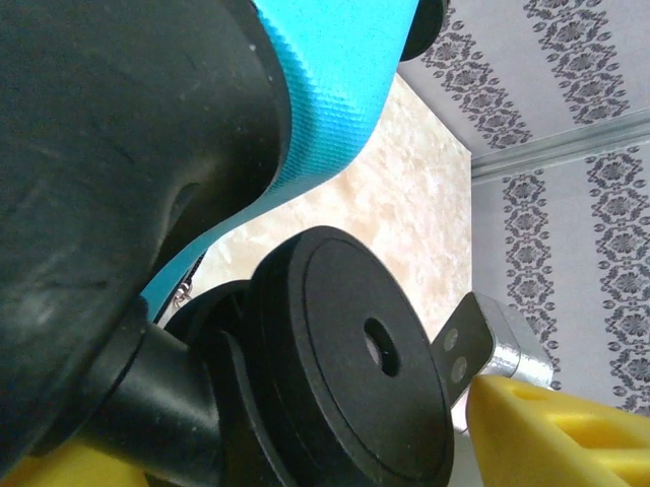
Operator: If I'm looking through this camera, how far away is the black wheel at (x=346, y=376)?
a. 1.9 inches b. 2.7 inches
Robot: b.
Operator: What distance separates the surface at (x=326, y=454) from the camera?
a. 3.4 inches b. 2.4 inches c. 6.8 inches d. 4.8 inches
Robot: b.
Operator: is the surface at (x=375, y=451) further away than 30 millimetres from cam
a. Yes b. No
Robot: a.
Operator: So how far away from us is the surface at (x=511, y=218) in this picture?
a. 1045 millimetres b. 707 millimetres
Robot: b.
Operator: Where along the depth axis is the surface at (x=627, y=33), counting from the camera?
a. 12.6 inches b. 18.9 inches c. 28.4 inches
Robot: b.
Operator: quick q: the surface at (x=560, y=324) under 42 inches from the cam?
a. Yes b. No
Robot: a.
